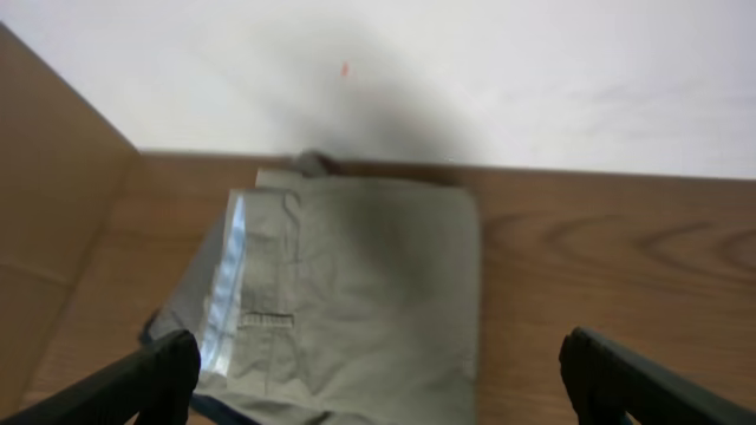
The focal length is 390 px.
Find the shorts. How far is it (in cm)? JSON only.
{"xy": [354, 283], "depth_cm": 39.6}
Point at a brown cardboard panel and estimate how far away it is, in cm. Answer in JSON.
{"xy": [47, 224], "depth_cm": 45.3}
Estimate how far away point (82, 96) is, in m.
0.48
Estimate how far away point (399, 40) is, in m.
0.37
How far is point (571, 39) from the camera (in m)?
0.35
